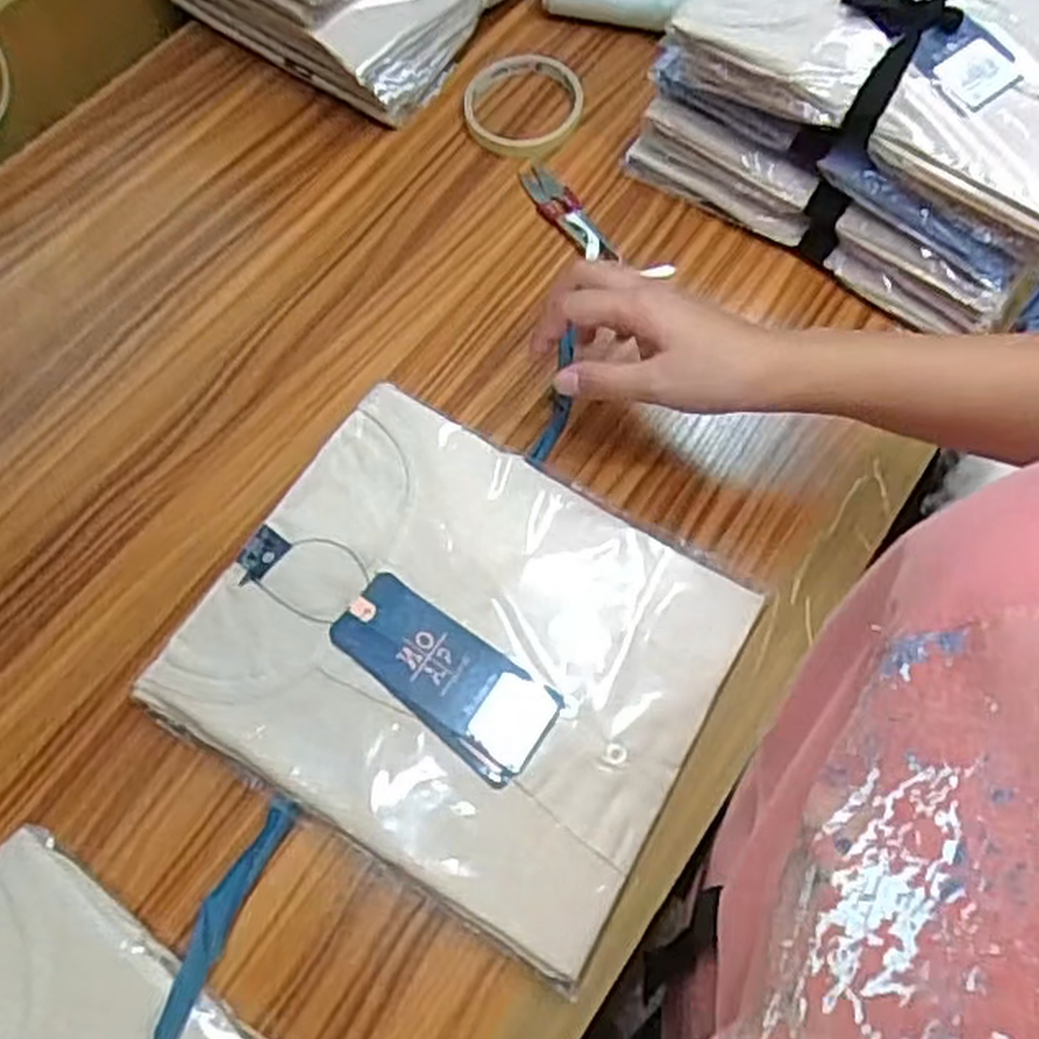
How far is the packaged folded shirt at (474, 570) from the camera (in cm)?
48.2
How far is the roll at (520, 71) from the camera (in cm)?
64.7
